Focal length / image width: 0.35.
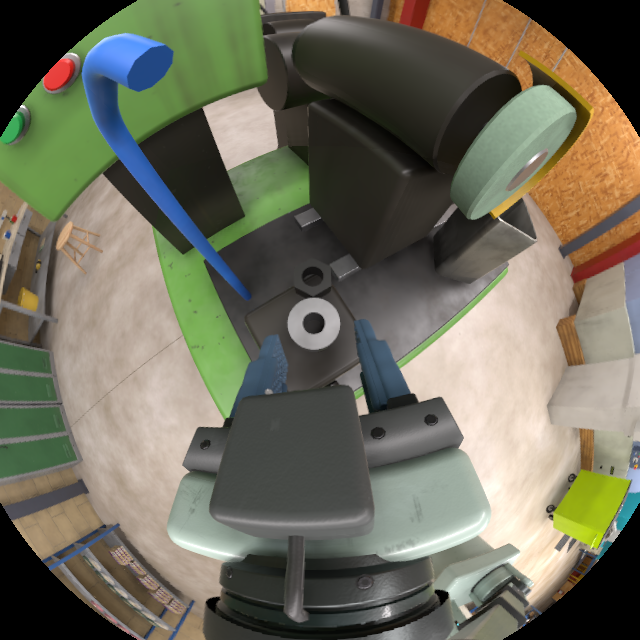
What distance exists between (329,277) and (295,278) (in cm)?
3.4

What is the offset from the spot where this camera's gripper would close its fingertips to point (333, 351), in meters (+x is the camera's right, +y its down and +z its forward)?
(0.014, 0.015, 0.064)

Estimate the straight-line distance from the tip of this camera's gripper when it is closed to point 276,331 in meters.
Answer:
0.080

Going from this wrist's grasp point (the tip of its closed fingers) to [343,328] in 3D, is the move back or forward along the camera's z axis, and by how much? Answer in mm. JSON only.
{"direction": "forward", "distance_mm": 69}

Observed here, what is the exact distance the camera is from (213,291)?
336 millimetres

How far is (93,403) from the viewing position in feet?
3.498

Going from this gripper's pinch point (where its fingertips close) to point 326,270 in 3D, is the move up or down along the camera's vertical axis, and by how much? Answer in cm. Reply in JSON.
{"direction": "up", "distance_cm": 6.7}

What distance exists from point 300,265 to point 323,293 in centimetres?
3.7

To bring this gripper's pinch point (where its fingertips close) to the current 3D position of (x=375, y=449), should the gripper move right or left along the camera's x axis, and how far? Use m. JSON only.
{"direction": "right", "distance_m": 0.017}

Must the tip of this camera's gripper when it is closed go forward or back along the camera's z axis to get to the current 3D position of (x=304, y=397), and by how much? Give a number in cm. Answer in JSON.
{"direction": "back", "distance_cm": 10.5}

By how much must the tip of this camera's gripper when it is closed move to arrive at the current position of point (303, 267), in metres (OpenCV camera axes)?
(-0.016, -0.070, 0.061)

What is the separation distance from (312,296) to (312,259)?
3.9 centimetres

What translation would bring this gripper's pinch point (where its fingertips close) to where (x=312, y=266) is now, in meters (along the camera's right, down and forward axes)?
(-0.007, -0.071, 0.061)

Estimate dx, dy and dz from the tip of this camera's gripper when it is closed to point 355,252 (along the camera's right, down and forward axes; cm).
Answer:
(4.6, -10.4, 11.7)

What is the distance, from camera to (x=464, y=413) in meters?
1.154

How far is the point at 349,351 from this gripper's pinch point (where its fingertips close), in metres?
0.073

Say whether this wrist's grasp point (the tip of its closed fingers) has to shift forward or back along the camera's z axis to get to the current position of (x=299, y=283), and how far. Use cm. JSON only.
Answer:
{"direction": "forward", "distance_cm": 5.7}

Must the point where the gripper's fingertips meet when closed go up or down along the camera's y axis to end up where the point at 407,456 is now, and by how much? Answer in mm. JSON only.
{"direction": "down", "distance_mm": 21}

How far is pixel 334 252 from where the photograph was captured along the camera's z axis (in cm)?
32.1

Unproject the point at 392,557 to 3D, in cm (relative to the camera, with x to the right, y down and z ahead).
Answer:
(1.6, 5.4, 2.7)
